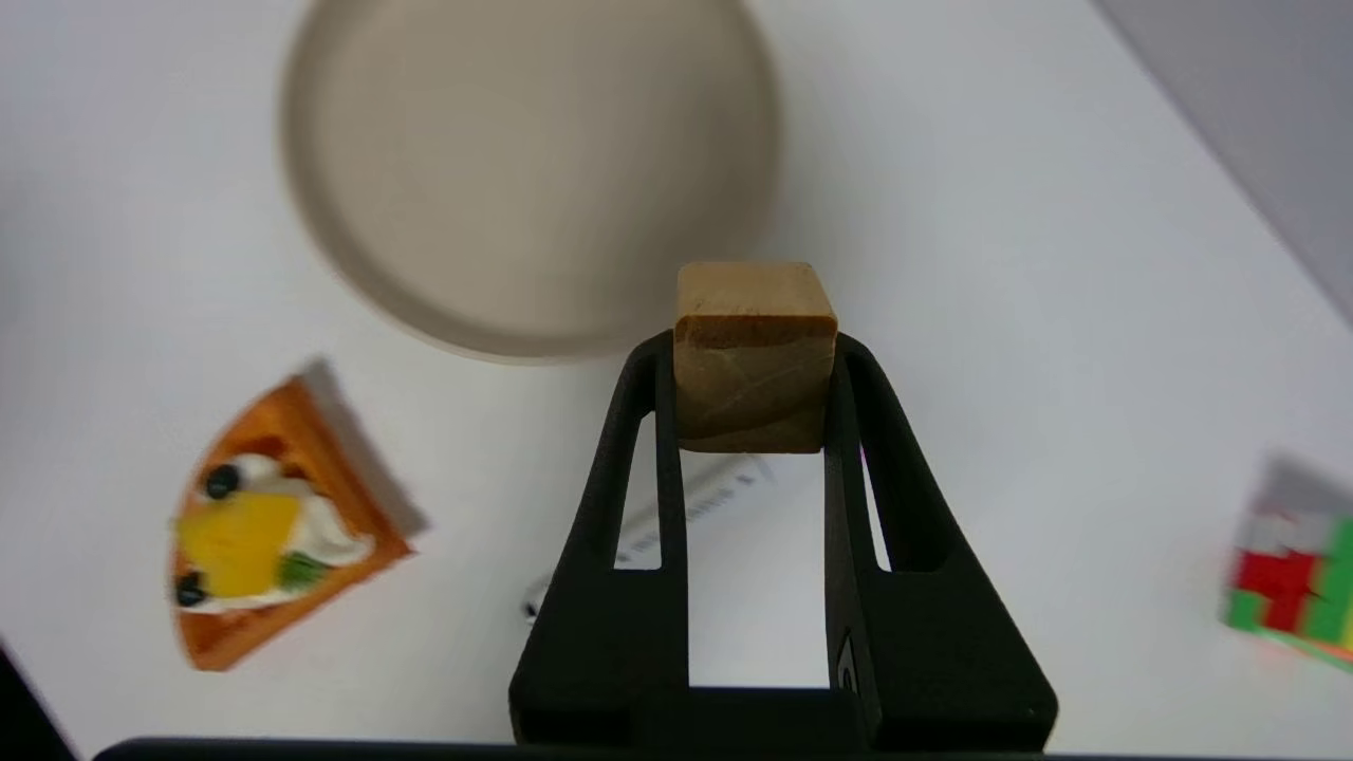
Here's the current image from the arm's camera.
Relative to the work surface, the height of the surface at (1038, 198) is 0.0 cm.
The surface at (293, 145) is 2.6 cm above the work surface.
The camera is 31.5 cm above the work surface.
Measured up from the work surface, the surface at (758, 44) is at 2.3 cm.
